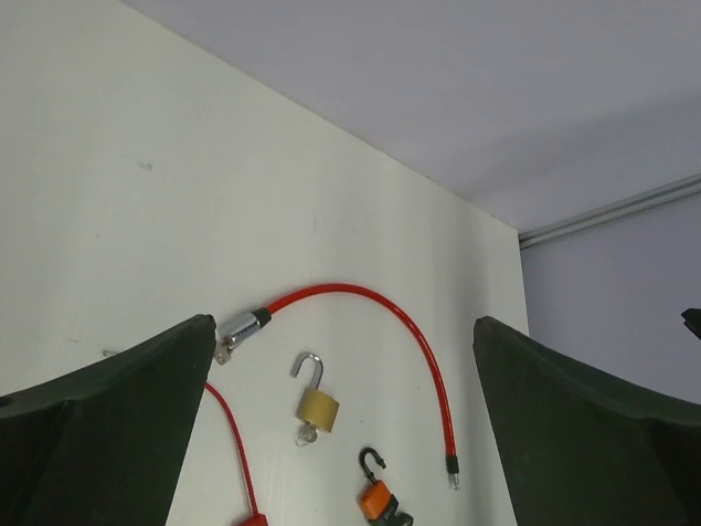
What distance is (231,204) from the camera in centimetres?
54.9

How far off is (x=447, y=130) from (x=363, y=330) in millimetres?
363

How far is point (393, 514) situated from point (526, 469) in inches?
20.75

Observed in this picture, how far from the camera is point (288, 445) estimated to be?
50.8 centimetres

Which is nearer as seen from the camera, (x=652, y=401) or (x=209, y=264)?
(x=652, y=401)

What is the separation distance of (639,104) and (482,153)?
24.1 cm

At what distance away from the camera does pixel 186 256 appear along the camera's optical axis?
0.493 m

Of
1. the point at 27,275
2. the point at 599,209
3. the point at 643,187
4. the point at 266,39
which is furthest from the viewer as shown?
the point at 599,209

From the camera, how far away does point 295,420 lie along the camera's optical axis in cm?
52.3

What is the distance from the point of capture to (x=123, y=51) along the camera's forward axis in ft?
1.681

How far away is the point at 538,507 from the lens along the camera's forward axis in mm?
98

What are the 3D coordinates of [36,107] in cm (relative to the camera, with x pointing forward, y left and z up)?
(43.6, 31.9, 15.8)

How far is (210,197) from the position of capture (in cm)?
53.4

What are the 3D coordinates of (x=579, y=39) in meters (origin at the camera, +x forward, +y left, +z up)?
(0.546, -0.292, 0.286)

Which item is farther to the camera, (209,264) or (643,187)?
(643,187)

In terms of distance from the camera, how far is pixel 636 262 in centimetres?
86.7

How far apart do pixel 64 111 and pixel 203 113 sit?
6.24 inches

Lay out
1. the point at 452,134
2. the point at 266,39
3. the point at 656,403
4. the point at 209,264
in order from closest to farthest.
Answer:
the point at 656,403 < the point at 209,264 < the point at 266,39 < the point at 452,134

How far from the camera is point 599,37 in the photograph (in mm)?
541

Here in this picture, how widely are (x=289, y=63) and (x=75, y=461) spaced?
0.620m

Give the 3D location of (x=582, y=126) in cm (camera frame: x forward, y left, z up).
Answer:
(69.4, -37.8, 22.2)

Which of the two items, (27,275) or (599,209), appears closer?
(27,275)

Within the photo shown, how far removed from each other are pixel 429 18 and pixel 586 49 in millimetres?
215
